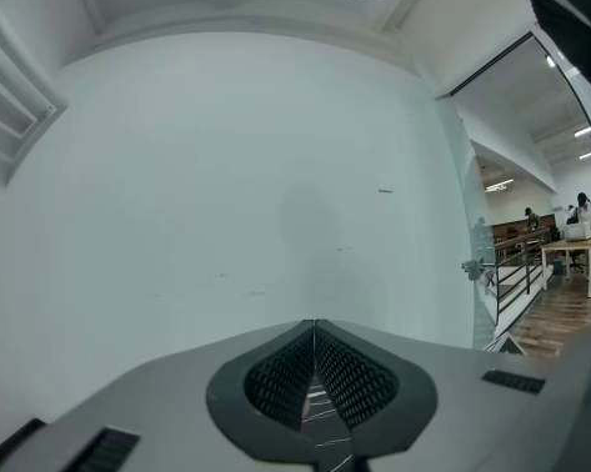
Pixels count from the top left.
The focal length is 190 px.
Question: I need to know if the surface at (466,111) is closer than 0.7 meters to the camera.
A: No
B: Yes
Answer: A

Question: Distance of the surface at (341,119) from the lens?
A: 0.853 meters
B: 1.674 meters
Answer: A

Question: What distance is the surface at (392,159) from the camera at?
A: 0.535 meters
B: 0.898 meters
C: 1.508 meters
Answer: B

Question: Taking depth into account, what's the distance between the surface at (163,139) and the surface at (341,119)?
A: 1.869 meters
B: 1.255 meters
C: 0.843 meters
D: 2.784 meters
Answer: C

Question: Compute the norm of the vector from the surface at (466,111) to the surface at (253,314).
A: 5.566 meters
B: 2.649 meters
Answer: B

